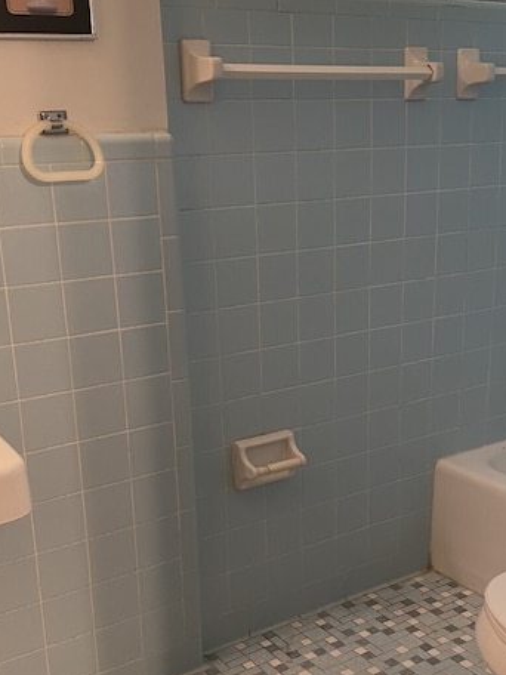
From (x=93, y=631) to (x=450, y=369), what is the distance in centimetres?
118

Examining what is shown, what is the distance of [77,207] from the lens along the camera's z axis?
72.8 inches

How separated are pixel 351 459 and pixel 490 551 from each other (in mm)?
459

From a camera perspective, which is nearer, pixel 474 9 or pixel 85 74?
pixel 85 74

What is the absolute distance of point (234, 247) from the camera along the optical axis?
2138mm

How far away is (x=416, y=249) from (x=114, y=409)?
92cm

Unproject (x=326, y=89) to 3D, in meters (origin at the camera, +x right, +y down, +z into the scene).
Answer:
(0.17, -0.56, 2.20)

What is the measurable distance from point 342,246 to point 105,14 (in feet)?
2.56

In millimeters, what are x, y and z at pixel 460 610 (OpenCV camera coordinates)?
(555, 729, 2444)

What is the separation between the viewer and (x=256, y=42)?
2.08 metres

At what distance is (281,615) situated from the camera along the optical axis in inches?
94.1

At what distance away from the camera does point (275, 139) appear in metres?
2.15

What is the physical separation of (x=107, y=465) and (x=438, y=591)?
1086 millimetres

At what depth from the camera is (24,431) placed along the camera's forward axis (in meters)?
1.87

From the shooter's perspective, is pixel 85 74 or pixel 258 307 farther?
pixel 258 307

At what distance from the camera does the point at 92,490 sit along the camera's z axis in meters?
1.97

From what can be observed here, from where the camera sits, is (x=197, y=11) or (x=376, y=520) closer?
(x=197, y=11)

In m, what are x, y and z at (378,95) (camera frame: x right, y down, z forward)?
(0.30, -0.57, 2.28)

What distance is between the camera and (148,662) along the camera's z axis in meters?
2.11

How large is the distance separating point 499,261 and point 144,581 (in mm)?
1297

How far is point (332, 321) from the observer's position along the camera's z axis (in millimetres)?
2320
